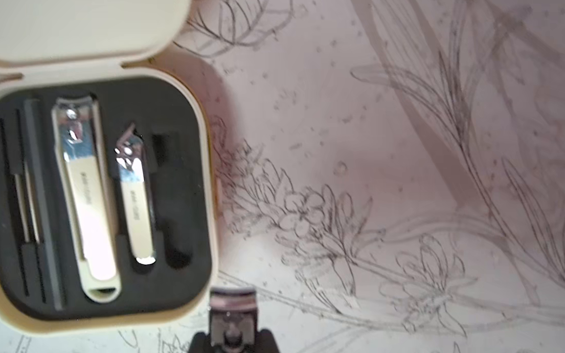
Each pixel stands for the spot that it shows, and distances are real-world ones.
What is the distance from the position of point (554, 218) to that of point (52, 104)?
0.788 feet

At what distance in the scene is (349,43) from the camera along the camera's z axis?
16.3 cm

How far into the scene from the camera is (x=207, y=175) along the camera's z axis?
14.6 cm

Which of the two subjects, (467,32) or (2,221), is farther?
(467,32)

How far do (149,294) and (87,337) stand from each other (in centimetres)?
4.6

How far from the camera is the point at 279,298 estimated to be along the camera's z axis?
175mm

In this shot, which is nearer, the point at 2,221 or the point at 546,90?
the point at 2,221

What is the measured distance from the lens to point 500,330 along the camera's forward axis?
0.638 feet

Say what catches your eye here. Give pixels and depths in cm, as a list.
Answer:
- big clipper [85,197]: 13.8 cm
- open cream case [87,321]: 14.9 cm
- small clipper [135,201]: 14.5 cm

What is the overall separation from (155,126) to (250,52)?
0.176 ft

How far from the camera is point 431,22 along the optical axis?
0.17 metres

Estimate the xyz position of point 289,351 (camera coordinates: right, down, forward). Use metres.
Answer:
(0.002, 0.081, 0.180)

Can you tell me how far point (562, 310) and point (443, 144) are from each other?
0.327ft

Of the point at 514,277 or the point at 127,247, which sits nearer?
the point at 127,247

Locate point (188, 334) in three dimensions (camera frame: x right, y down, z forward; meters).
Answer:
(-0.048, 0.074, 0.172)

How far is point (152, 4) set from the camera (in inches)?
5.19

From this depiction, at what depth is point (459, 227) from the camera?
0.602ft

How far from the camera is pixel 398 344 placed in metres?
0.19
